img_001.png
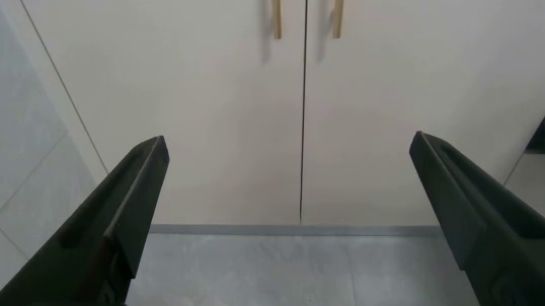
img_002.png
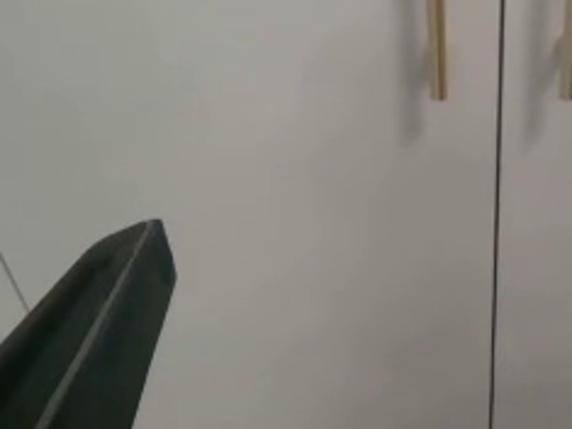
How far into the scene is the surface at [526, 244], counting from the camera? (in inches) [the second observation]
22.2 inches
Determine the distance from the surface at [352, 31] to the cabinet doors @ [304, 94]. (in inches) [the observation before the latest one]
4.6 inches
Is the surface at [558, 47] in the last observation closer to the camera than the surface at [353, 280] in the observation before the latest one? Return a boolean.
true
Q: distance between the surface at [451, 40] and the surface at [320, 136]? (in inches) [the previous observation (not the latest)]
9.3 inches
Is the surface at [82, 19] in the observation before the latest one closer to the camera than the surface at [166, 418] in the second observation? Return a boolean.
true
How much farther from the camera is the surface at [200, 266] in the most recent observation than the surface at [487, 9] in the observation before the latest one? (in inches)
7.8 inches
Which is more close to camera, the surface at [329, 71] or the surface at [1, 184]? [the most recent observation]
the surface at [329, 71]
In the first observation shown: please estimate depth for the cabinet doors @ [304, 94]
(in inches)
20.5 inches
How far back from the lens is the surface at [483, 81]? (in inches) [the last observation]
19.2 inches
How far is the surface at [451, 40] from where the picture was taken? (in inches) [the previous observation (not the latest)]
18.0 inches
